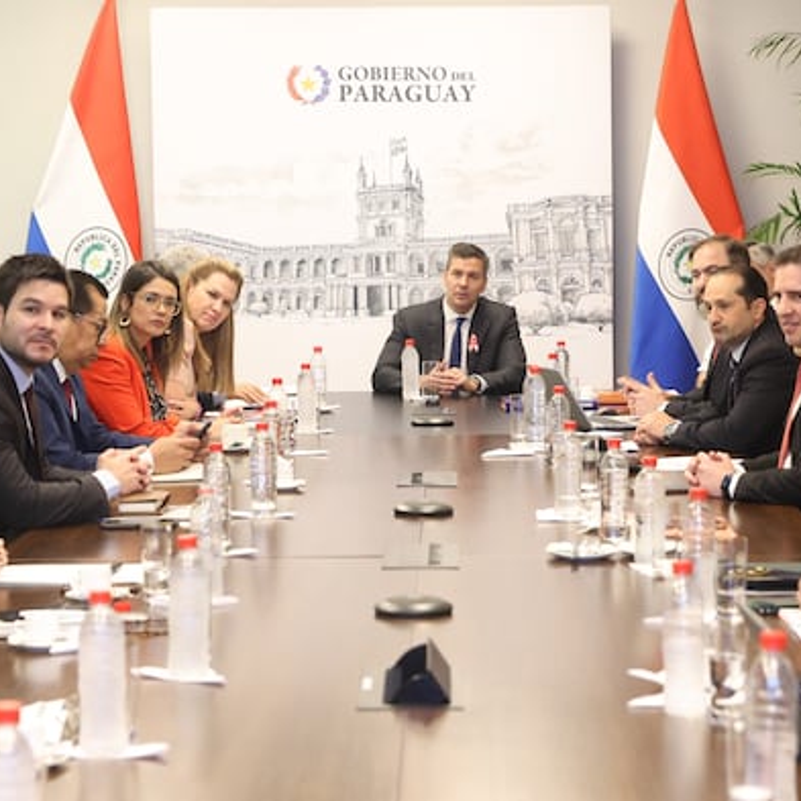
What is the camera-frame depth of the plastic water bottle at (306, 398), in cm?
722.3
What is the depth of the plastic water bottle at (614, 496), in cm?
442.2
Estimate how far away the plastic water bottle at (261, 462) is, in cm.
504.3
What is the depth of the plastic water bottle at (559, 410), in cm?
622.7
